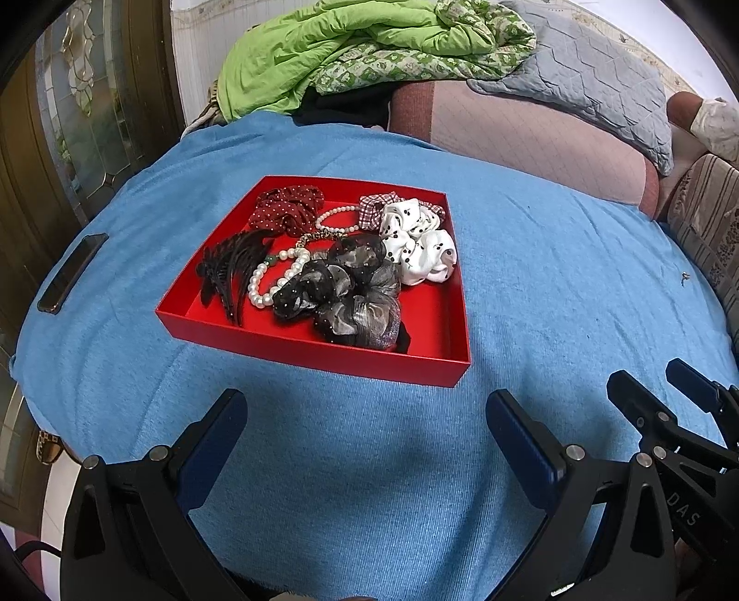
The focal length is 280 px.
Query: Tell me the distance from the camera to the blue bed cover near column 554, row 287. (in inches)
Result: 10.8 inches
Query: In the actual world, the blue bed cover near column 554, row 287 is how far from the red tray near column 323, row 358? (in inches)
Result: 10.5 inches
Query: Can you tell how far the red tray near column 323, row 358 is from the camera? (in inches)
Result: 7.3 inches
